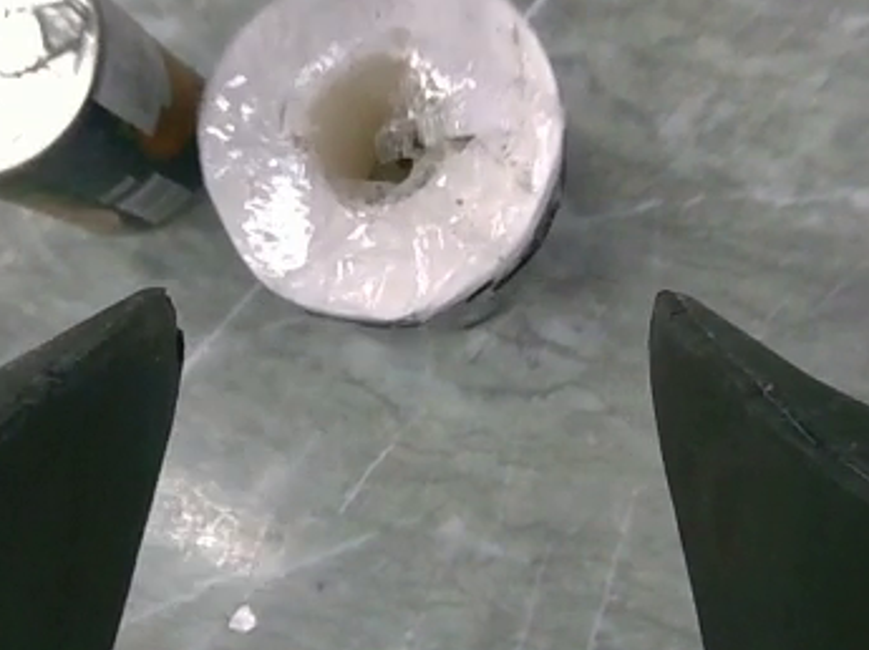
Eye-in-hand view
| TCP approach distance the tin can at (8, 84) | 118 millimeters. |
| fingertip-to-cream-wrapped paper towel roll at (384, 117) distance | 122 millimeters. |
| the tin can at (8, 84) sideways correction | 118 millimeters to the left. |
